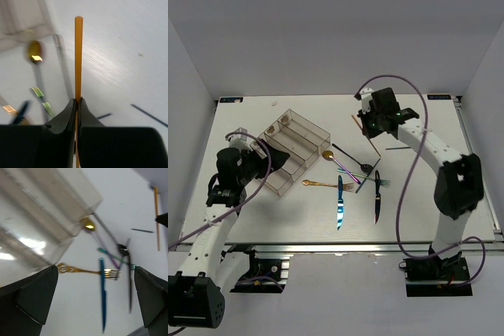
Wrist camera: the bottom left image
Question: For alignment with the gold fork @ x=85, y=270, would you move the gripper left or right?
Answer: left

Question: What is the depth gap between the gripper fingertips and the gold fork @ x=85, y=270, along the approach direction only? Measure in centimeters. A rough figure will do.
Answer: about 12cm

